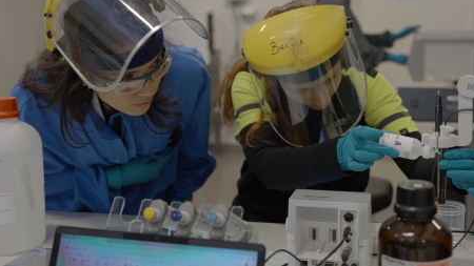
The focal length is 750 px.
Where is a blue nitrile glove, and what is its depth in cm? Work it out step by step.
Location: (135, 171)
Endpoints: (106, 180), (169, 160)
Apparent size = √((169 − 106)² + (180 − 160)²) = 66 px
Actual size ≈ 15.1 cm
Distance = focal length × actual size / apparent size = 750 × 15.1 / 66 = 171.6 cm
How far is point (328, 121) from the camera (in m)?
1.541
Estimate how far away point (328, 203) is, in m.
1.339
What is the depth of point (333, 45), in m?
1.405
